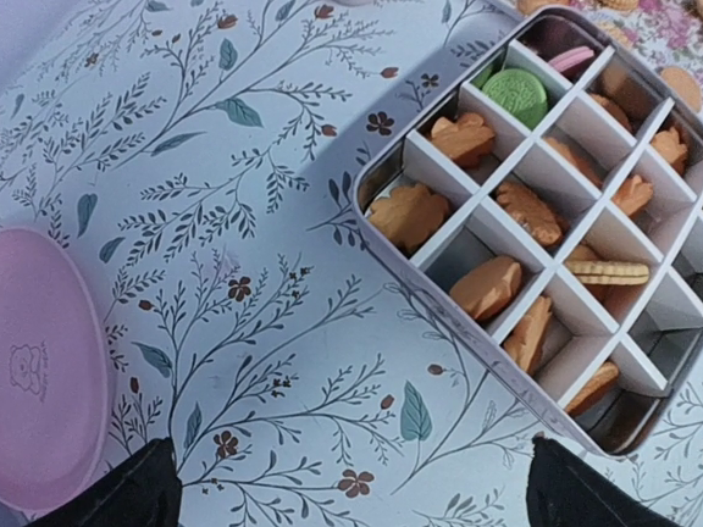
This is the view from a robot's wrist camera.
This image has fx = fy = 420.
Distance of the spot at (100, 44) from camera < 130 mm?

No.

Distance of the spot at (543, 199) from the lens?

Around 211 mm.

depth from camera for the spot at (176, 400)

Around 221 mm.

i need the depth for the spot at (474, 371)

Around 211 mm.

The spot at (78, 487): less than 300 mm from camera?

Yes.

